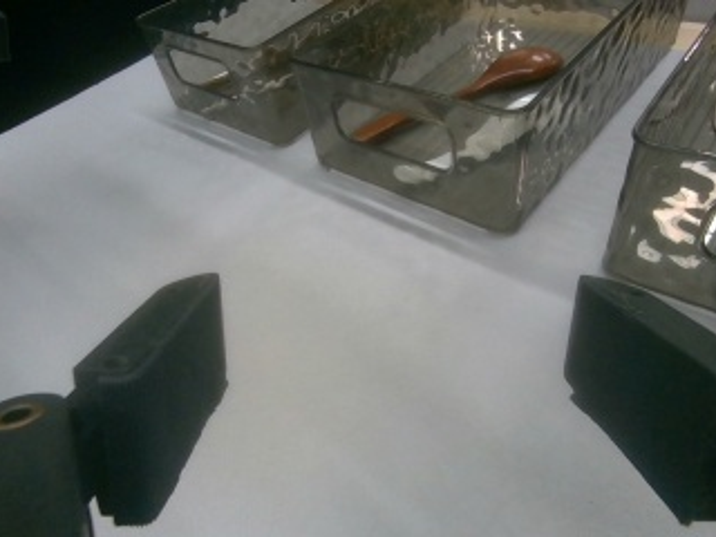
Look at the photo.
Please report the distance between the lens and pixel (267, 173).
Maybe 34.6 cm.

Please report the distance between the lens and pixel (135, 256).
Maybe 30.9 cm.

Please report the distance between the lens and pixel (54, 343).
Maybe 26.8 cm.

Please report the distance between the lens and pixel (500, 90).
Maybe 36.4 cm.

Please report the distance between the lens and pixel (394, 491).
Maybe 18.7 cm.

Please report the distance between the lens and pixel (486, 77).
Maybe 36.1 cm.

